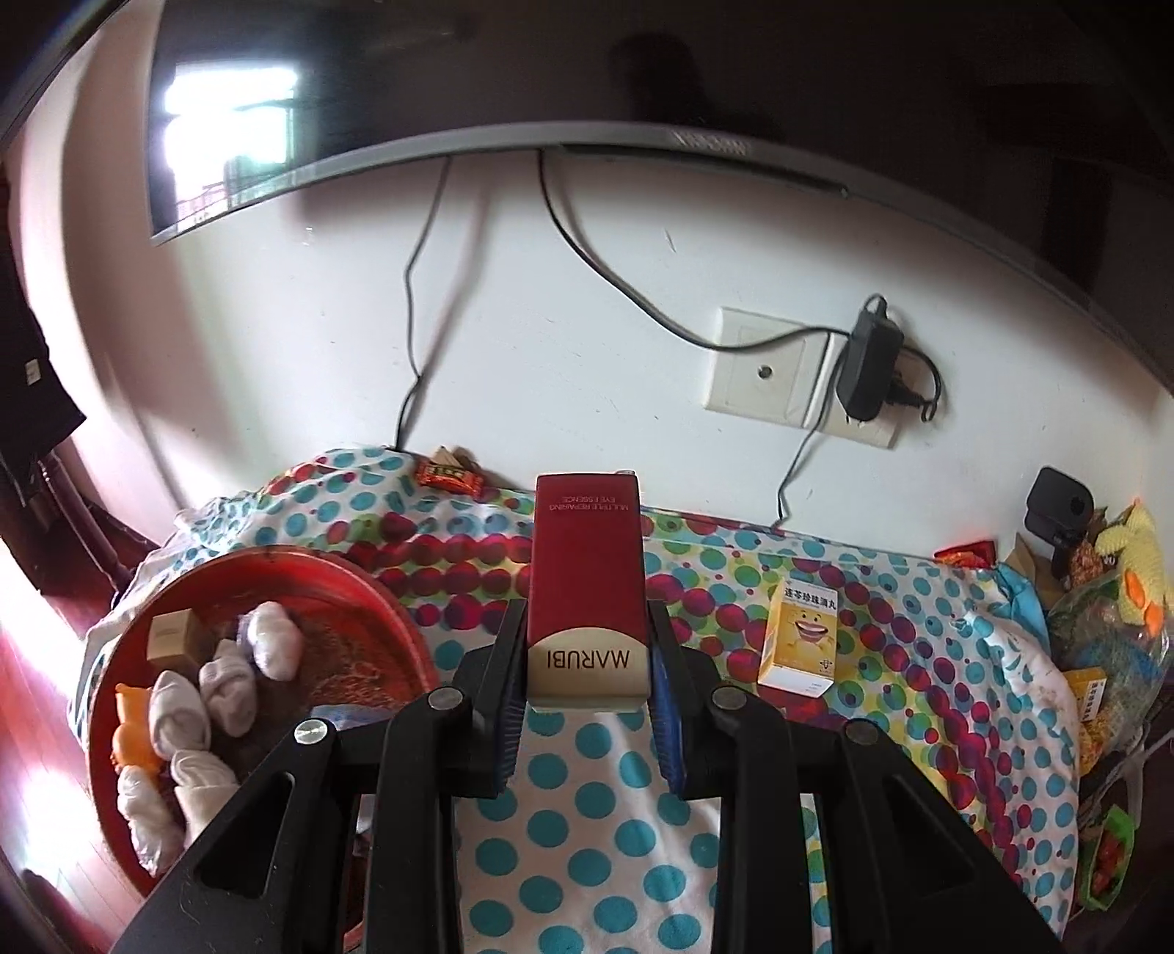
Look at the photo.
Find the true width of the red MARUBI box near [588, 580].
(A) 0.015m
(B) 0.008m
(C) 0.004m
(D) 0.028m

(D)

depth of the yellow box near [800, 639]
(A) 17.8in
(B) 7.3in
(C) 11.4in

(C)

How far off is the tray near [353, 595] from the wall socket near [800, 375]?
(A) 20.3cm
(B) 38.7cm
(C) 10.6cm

(B)

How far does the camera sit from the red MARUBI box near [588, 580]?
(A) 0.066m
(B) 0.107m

(B)

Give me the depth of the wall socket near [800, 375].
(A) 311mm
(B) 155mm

(A)

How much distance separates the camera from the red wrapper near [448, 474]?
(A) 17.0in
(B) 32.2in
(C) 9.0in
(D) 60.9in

(A)

